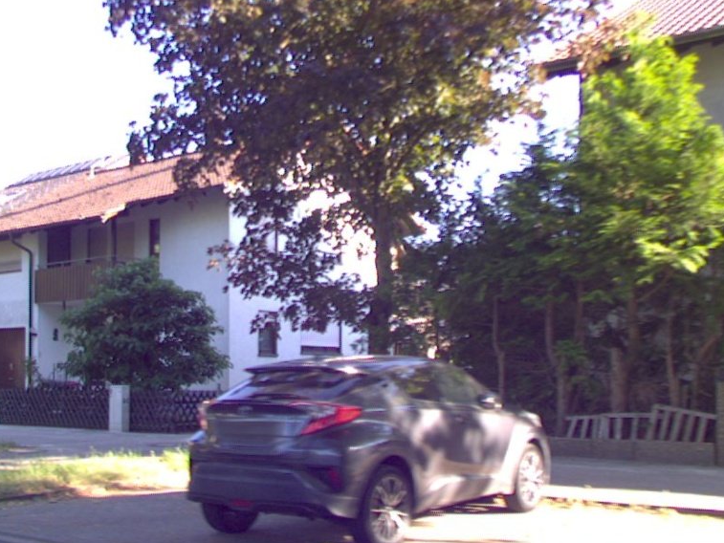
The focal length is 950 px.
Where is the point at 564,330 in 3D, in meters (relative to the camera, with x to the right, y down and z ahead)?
(3.40, 0.99, 16.65)

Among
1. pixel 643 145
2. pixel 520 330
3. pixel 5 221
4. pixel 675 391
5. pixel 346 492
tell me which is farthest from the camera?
pixel 5 221

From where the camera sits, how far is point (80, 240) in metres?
29.2

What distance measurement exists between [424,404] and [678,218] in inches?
272

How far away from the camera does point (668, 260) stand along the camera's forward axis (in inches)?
523

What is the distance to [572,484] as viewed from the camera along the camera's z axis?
36.8 feet

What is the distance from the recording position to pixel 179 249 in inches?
1052

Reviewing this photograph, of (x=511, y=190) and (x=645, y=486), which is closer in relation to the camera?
(x=645, y=486)

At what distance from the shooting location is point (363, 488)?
22.8ft

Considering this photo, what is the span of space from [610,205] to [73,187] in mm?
24106

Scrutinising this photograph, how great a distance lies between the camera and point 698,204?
13297 millimetres

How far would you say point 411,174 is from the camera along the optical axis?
17.1 meters

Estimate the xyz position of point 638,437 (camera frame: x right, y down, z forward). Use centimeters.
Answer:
(395, 235, 1415)

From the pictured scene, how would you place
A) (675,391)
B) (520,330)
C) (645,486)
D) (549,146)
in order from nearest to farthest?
(645,486)
(675,391)
(549,146)
(520,330)

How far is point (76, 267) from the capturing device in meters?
29.3

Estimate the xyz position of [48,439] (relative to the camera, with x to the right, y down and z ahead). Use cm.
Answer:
(-640, 330, 1874)

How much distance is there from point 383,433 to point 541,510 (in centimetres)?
304

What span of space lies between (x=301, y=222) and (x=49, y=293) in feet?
38.4

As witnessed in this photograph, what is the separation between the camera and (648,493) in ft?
33.5

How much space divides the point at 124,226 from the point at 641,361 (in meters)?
17.7

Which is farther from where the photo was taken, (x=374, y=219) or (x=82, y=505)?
(x=374, y=219)

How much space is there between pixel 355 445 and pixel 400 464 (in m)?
0.69

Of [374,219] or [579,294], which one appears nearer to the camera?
[579,294]
